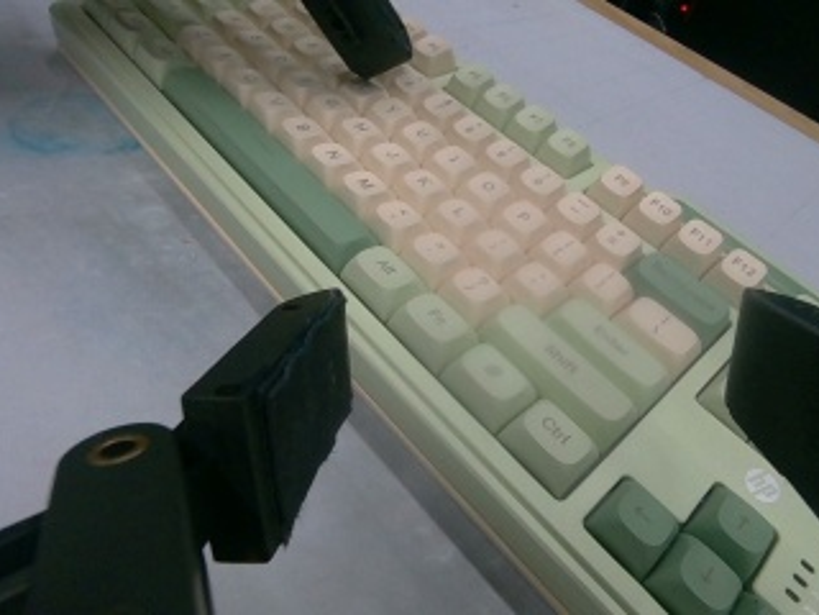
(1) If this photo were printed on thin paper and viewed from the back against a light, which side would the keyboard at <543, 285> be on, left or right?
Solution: left
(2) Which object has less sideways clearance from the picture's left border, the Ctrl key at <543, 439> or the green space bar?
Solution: the green space bar
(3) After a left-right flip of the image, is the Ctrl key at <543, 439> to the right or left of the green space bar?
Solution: left
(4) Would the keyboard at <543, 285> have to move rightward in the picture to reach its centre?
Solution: no
